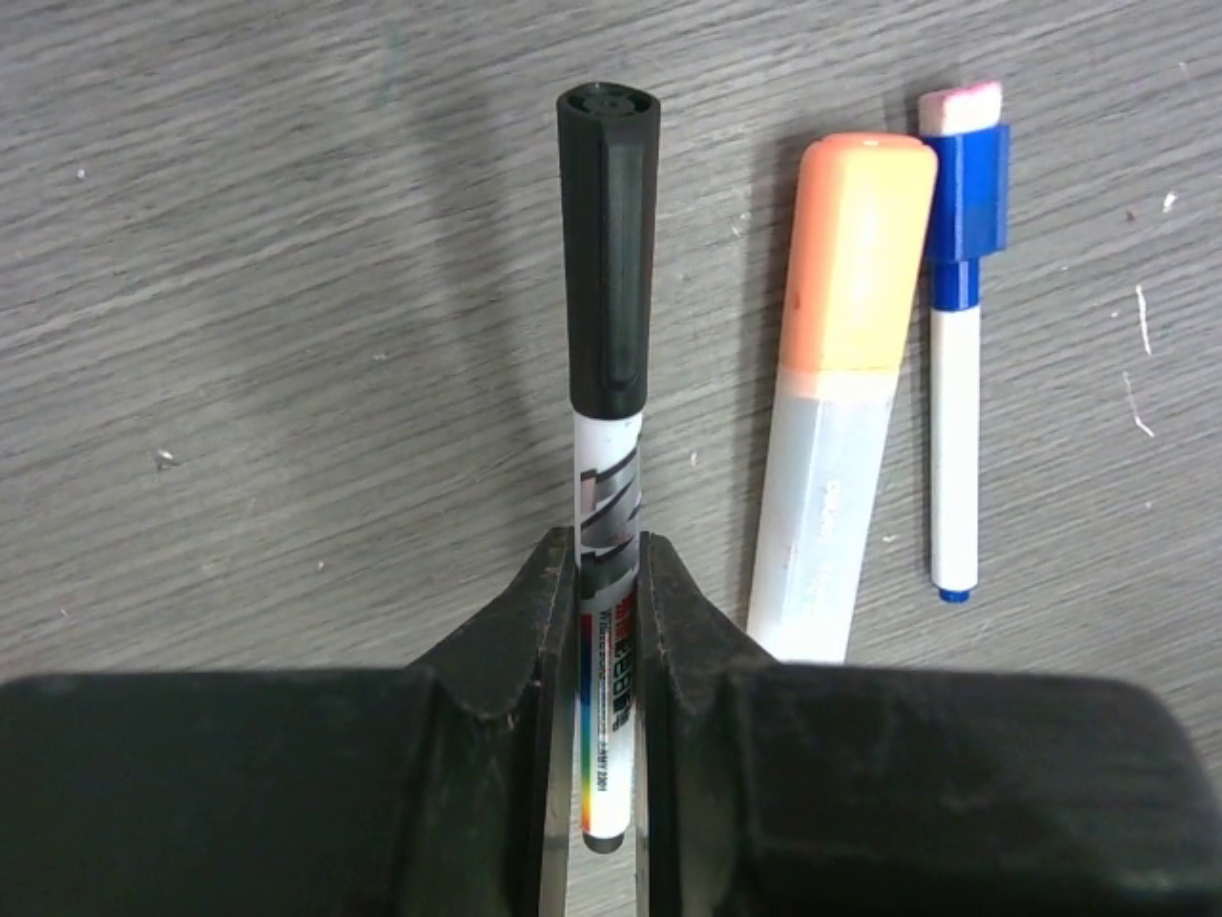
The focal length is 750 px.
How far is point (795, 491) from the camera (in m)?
0.15
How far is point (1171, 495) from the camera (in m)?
0.18
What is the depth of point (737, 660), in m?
0.09
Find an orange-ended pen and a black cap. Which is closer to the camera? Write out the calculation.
Orange-ended pen: at (863, 182), depth ~ 12.5 cm
Black cap: at (608, 123), depth ~ 8.5 cm
Depths: 8.5 < 12.5
Closer: black cap
